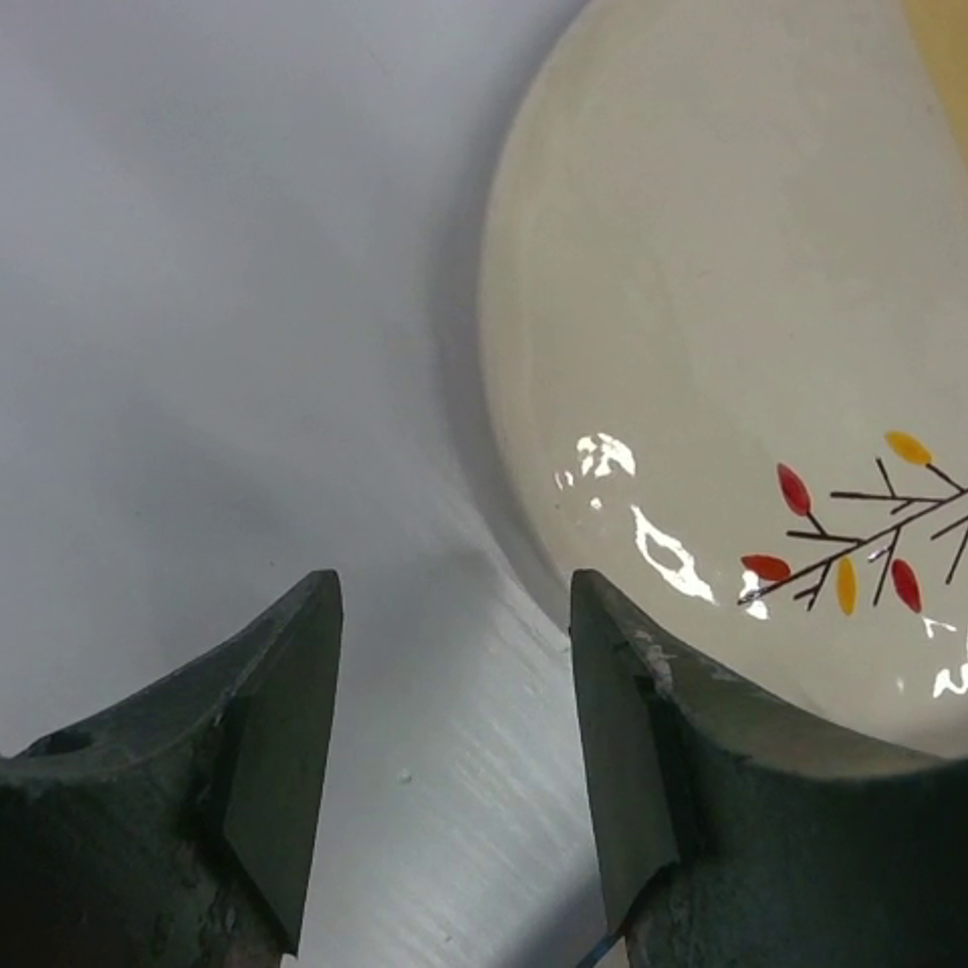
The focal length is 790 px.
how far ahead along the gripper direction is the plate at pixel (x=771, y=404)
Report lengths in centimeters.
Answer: About 4.7 centimeters.
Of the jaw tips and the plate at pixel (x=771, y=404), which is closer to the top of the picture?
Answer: The plate at pixel (x=771, y=404) is nearer the top of the picture than the jaw tips.
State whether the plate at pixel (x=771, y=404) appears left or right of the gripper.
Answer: It's right for the plate at pixel (x=771, y=404).
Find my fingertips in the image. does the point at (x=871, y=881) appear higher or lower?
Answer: The point at (x=871, y=881) is lower in the image.
